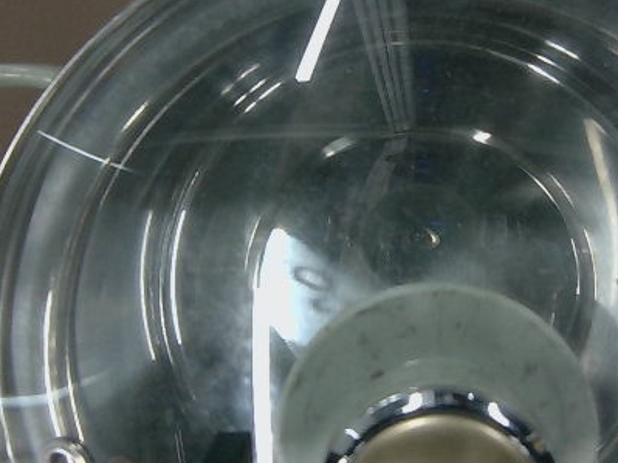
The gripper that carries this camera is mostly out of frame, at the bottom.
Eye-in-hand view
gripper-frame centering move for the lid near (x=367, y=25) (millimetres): 20 left / 101 up
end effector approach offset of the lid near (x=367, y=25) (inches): 2.0
